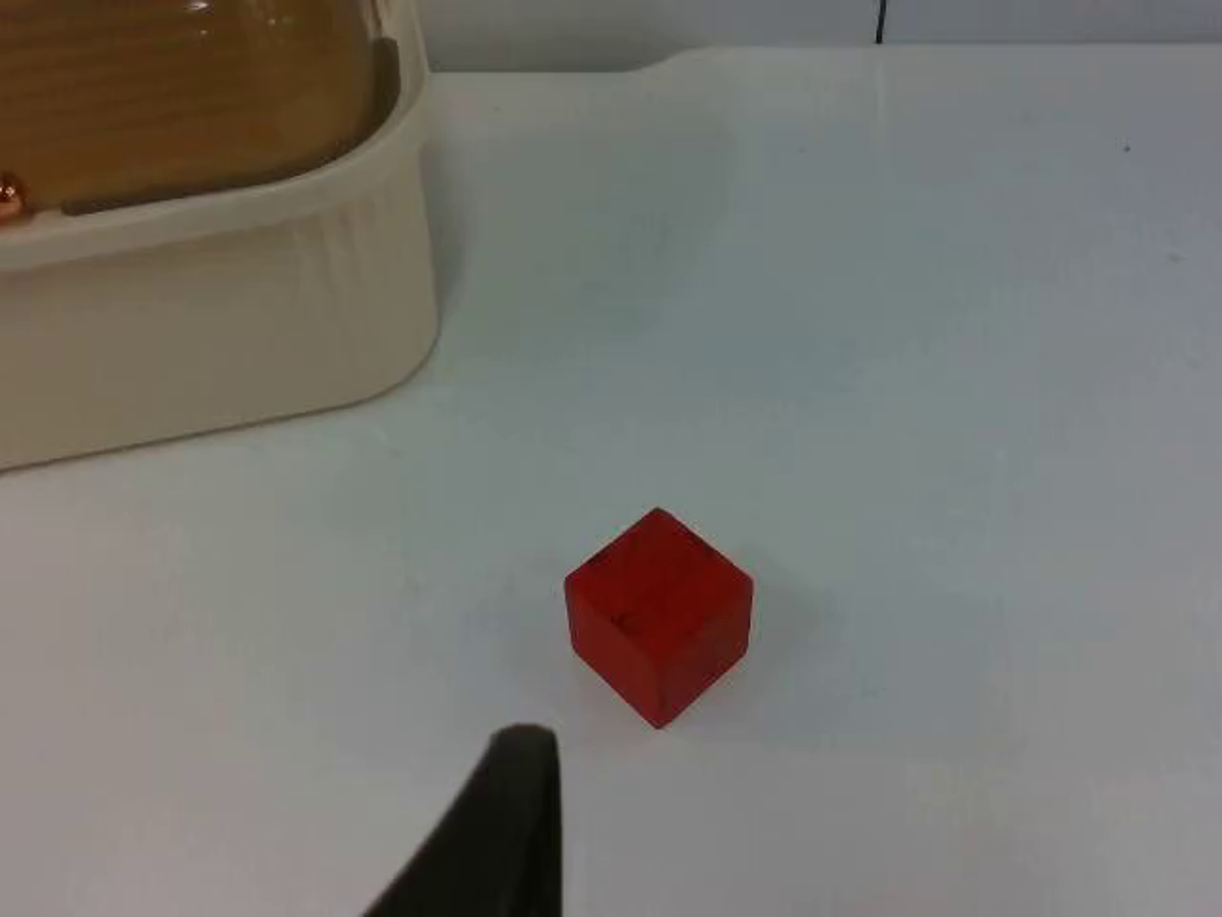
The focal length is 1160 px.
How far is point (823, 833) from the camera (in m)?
0.396
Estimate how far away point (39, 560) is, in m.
0.496
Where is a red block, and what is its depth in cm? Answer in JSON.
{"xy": [659, 616], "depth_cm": 39.9}
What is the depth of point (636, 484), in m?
0.502
